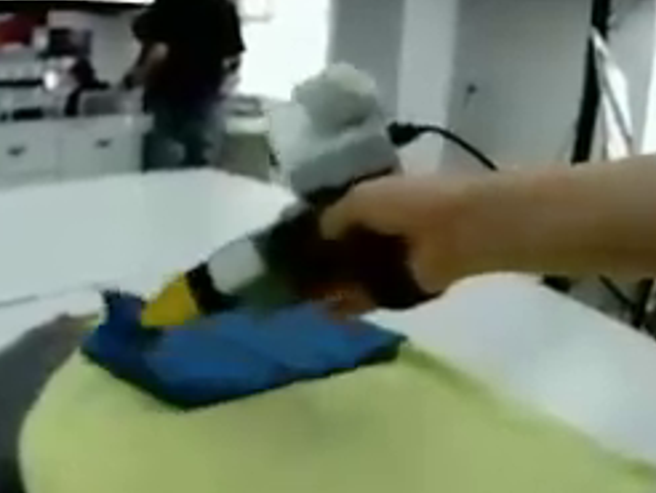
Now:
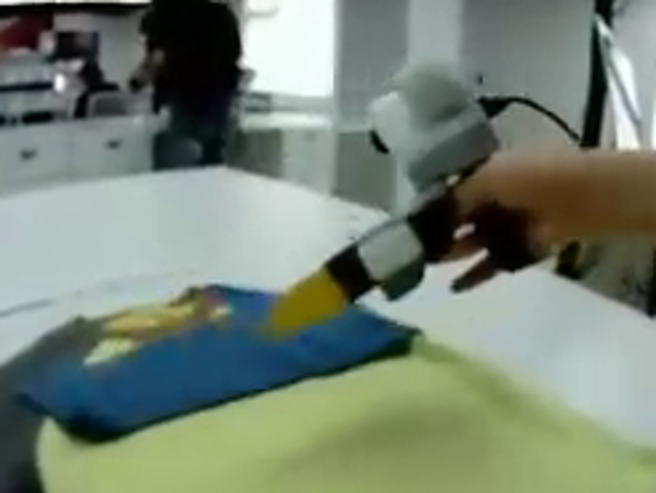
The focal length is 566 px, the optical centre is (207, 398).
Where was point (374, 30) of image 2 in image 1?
[369, 37]
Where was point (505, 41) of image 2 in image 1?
[499, 51]
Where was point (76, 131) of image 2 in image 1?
[65, 129]
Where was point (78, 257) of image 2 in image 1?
[64, 254]
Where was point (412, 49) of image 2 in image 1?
[404, 56]
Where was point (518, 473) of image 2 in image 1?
[503, 481]
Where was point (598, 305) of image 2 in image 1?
[583, 316]
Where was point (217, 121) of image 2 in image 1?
[201, 123]
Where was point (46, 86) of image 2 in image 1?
[37, 83]
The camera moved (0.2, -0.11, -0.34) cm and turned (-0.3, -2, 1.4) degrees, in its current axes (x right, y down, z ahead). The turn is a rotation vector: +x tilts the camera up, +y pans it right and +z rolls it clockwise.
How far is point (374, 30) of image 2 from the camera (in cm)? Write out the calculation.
Match in image 1: (369, 37)
Lens distortion: too large to triangulate
Depth by eye ≈ 354.9 cm
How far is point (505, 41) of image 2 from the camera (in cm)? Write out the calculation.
Match in image 1: (499, 51)
Lens distortion: too large to triangulate
Depth by eye ≈ 353.6 cm
